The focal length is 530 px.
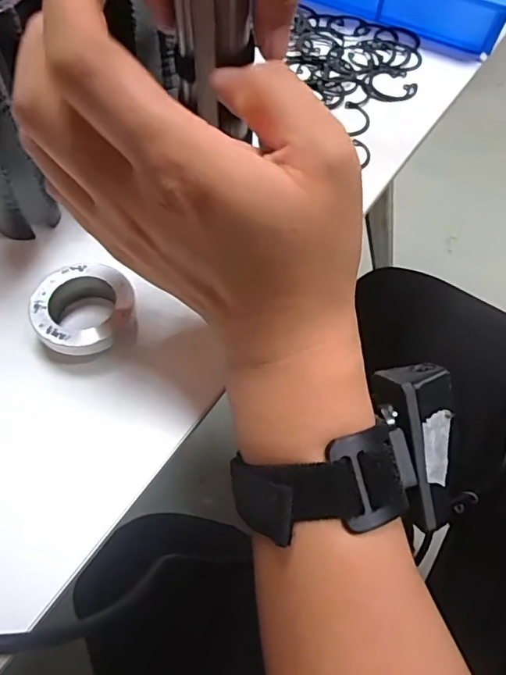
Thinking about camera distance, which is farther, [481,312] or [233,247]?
[481,312]

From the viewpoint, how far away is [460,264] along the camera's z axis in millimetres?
1237

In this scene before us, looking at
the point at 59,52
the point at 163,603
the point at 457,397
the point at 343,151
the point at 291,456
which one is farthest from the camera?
the point at 457,397

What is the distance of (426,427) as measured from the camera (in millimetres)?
230

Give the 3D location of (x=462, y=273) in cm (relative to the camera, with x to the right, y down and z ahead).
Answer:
(49.0, -14.9, 123.3)

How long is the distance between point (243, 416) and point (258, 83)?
122 mm

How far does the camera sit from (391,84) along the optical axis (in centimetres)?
38.9

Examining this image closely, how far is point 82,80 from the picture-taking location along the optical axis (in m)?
0.152

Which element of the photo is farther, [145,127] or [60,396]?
[60,396]

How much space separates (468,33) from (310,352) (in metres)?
0.342

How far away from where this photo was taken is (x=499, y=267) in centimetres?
122.9

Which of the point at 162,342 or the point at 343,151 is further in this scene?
the point at 162,342

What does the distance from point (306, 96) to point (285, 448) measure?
0.124 metres

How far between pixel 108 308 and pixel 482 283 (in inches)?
44.54

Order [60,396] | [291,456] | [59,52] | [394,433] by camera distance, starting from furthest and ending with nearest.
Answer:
[60,396]
[394,433]
[291,456]
[59,52]

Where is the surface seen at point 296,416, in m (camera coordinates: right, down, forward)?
(0.016, 0.030, 0.197)

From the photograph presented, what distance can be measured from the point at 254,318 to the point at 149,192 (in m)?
0.059

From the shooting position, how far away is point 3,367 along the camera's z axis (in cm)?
25.9

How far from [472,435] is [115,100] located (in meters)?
0.445

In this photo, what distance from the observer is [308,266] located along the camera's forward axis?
18.5cm

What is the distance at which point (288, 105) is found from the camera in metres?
0.174

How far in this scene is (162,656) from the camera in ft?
1.384

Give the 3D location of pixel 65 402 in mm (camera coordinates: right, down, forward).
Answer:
(-91, 32, 256)
